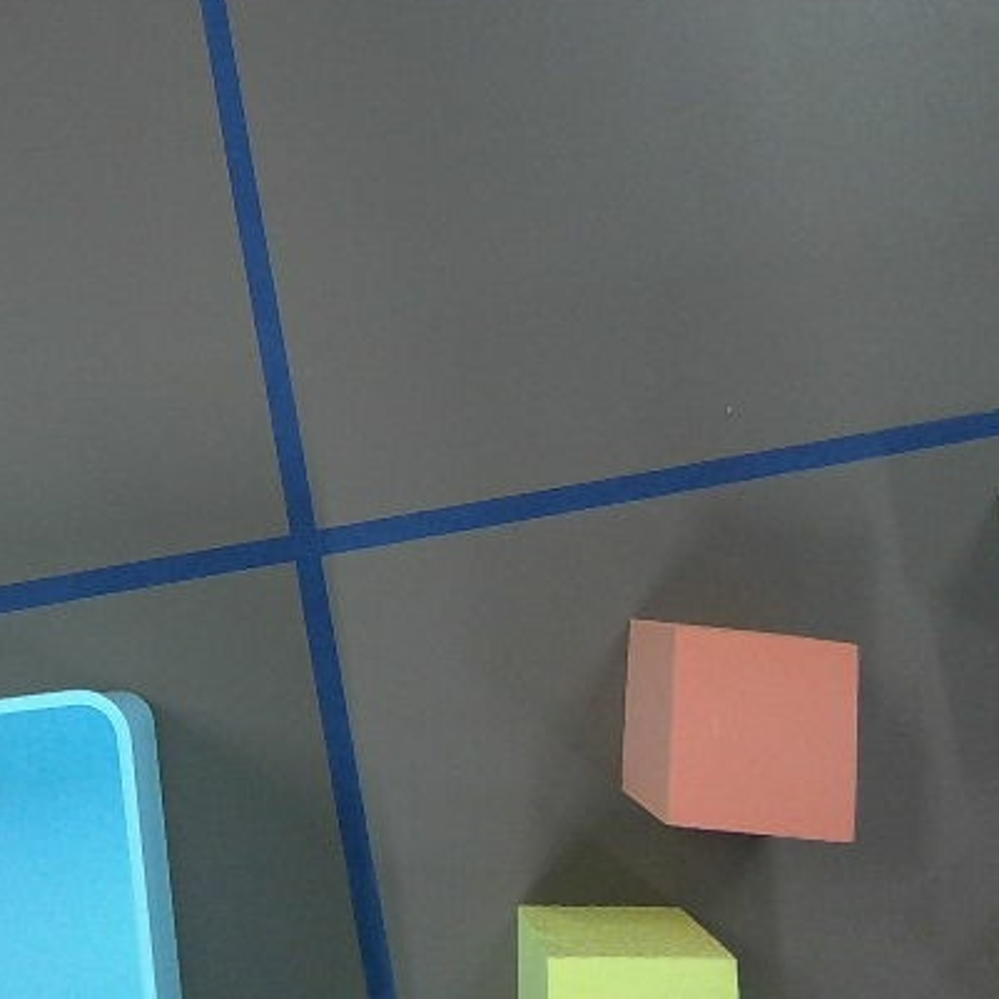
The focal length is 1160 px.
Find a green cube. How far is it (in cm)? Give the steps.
Position in the image: (576, 950)
Opposite edges: (519, 952), (728, 952)
Size in the image = 728 − 519 = 209 px
Real size ≈ 6.9 cm
Distance = focal length × real size / size in the image = 1160 × 6.9 / 209 = 38.3 cm
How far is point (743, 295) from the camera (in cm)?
45.3
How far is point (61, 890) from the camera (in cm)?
41.2
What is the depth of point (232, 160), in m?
0.45
